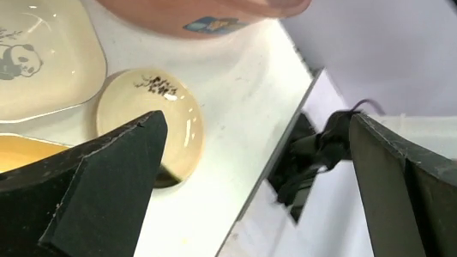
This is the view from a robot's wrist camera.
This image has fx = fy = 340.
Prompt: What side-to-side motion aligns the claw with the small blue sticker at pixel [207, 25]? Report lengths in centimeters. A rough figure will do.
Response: 8 centimeters left.

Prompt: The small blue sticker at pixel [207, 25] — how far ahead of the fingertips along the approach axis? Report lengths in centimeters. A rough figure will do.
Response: 27 centimeters.

